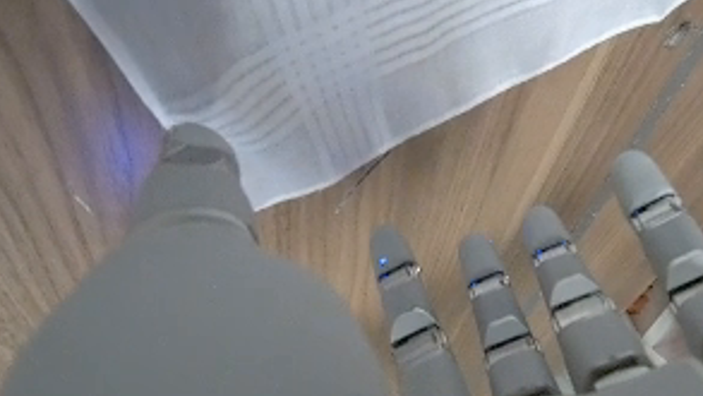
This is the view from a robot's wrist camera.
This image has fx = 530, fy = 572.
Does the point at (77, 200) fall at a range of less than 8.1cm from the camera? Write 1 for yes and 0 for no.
0

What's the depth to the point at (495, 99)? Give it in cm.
about 23.6cm

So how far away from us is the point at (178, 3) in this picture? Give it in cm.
about 15.1cm

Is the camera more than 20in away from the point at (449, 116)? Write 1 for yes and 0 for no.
0

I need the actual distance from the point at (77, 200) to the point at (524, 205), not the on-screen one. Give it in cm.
about 23.9cm

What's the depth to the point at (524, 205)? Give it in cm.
about 32.3cm

